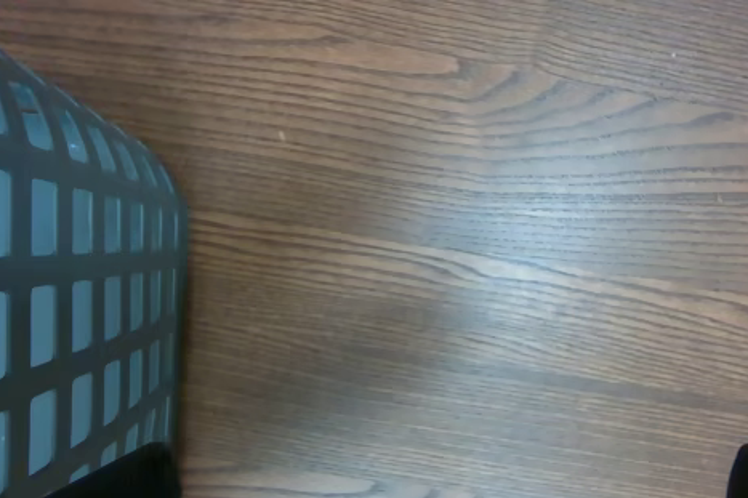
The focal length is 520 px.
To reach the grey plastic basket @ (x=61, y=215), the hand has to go left.
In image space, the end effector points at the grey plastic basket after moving up.
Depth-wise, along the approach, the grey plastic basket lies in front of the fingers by ten centimetres.
